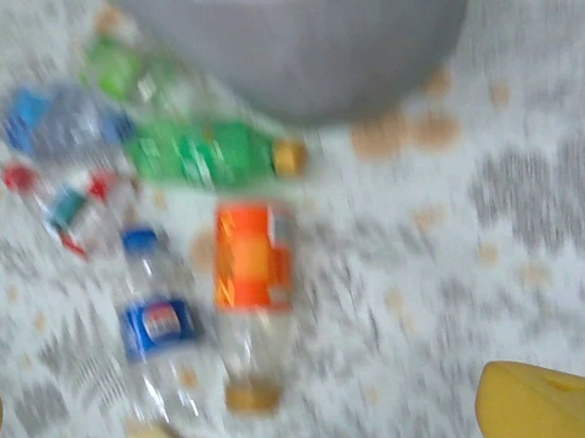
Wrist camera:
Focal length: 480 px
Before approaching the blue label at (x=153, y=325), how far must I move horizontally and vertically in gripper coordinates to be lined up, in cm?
Left by 6.0cm, down by 16.7cm
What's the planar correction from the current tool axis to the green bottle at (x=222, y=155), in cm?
Left by 0.7cm, down by 5.3cm
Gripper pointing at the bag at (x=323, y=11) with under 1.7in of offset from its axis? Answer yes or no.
No
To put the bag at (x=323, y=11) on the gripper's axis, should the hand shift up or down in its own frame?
Up
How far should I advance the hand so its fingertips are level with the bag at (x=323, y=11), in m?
0.189m
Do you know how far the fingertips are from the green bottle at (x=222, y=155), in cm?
29.5cm
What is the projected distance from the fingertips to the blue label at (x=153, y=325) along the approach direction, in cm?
22.5cm
